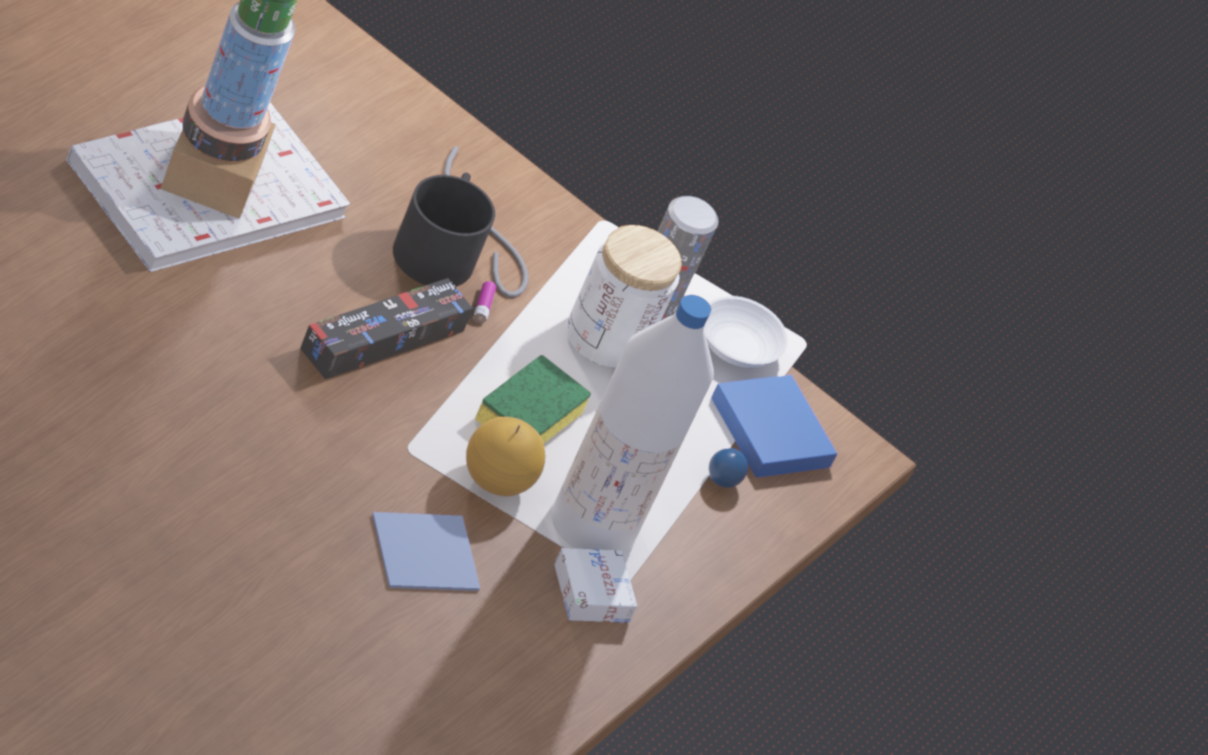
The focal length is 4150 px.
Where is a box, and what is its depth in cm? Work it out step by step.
Position in the image: (386, 328)
Edges: (377, 302), (395, 354)
Apparent span = √((395 - 377)² + (354 - 302)²) = 55 px
Real span ≈ 5.4 cm
Depth = focal length × real span / apparent span = 4150 × 5.4 / 55 = 407.5 cm
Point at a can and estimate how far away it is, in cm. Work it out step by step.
Position in the image: (244, 73)
Edges: (214, 57), (278, 78)
Apparent span = √((278 - 214)² + (78 - 57)²) = 67 px
Real span ≈ 6.6 cm
Depth = focal length × real span / apparent span = 4150 × 6.6 / 67 = 408.8 cm
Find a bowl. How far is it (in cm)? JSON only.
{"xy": [745, 332], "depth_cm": 431.0}
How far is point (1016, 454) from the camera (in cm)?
549.9
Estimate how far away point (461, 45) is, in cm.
571.8
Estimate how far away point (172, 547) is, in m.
3.863
